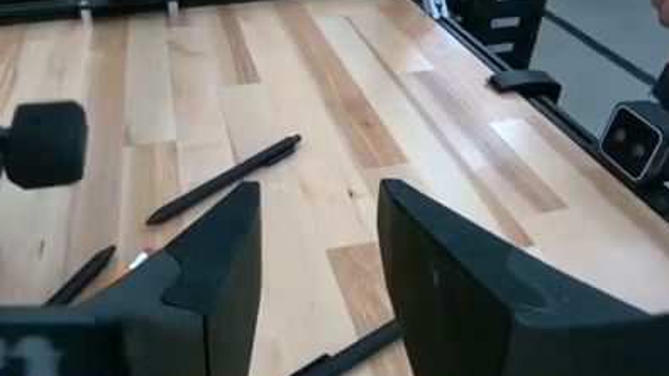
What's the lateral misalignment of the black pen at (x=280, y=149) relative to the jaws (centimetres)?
left by 0.7 cm
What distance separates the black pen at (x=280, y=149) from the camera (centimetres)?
43.8 cm
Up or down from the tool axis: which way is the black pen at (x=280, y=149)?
down
